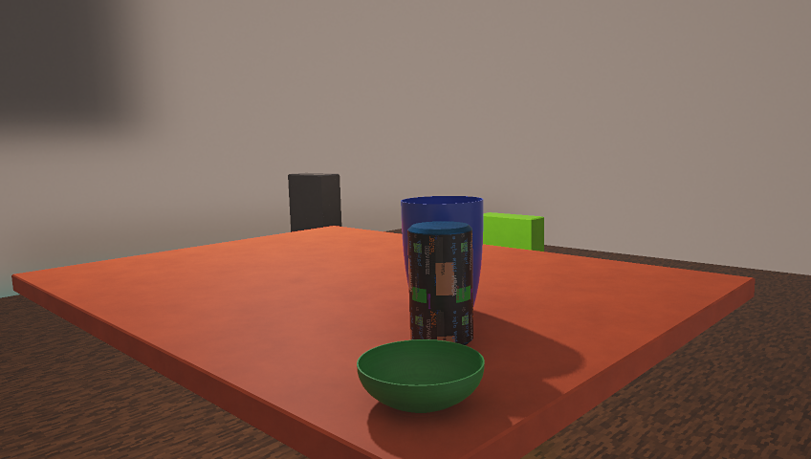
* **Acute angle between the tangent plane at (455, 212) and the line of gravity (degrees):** 0
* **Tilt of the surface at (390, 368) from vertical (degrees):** 42
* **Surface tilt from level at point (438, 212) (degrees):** 90
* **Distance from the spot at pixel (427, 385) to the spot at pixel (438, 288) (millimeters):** 169
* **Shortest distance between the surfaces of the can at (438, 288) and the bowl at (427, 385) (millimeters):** 66
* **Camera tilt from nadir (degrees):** 82
